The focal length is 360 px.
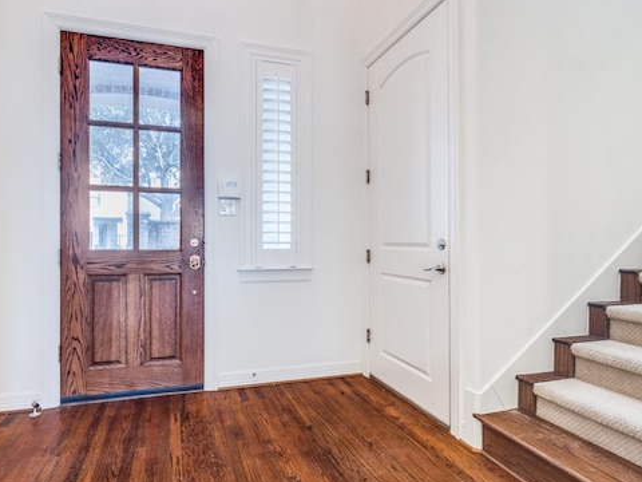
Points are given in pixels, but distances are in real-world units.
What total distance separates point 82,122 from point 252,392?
204 cm

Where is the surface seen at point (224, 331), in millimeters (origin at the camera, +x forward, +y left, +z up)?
(2433, 674, -616)

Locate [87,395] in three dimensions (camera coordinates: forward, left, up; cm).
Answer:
(212, 146, -96)

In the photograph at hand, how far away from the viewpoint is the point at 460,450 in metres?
1.83

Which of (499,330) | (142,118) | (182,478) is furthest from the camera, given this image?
(142,118)

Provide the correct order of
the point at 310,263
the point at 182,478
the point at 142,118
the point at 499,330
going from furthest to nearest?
the point at 310,263 → the point at 142,118 → the point at 499,330 → the point at 182,478

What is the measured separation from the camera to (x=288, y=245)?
8.53ft

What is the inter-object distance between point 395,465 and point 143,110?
2.44m

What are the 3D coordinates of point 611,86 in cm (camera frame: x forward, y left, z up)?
(216, -154, 83)

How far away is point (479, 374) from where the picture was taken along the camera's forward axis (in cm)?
185

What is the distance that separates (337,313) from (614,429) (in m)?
1.57

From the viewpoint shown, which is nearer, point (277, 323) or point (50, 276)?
point (50, 276)

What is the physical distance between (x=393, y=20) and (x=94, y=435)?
299 cm

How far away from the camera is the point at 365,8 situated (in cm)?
276

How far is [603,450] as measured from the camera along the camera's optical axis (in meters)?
1.62

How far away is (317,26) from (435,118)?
4.17ft

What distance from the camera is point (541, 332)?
200 cm

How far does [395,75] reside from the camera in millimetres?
2431

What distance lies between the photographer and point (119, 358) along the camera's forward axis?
2.19 m

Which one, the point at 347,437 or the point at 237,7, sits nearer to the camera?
the point at 347,437

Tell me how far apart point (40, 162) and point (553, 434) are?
3.01 m

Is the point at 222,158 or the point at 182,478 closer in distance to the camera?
the point at 182,478

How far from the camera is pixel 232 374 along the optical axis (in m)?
2.45
